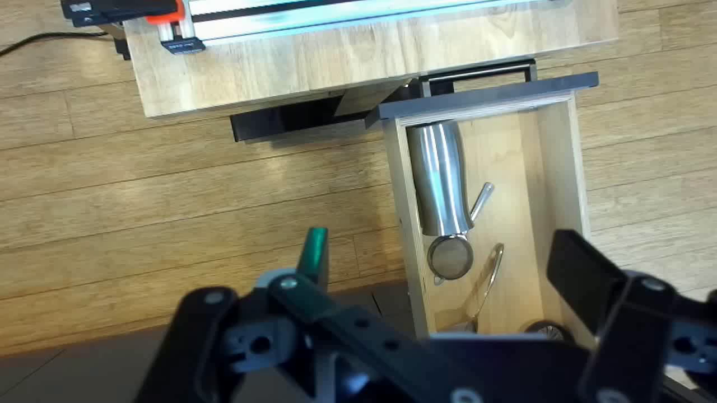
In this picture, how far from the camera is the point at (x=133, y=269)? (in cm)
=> Roughly 133.2cm
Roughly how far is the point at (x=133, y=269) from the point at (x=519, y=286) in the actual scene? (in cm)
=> Roughly 119.4cm
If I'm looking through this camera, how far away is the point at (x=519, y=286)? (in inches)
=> Roughly 27.3in
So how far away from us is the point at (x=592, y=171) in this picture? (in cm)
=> Roughly 135.5cm
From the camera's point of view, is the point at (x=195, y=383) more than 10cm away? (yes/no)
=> No
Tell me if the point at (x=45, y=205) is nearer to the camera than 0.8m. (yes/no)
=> No
